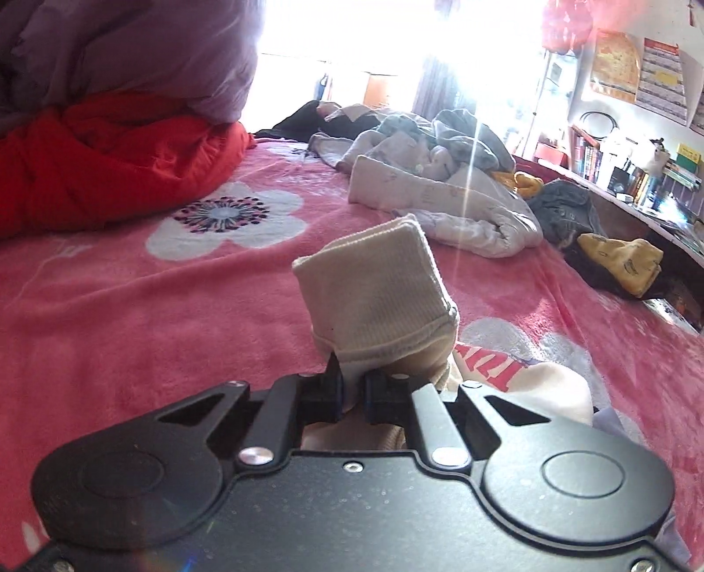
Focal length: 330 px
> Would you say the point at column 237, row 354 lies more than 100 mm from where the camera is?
yes
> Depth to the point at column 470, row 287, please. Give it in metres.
That's 0.316 m.
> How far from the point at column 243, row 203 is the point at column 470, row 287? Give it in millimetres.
Around 296 mm.
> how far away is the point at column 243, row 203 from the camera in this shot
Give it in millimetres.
The point at column 243, row 203 sits about 404 mm away.
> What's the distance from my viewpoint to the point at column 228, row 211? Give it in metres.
Maybe 0.373 m.
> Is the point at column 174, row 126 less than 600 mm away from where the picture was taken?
yes
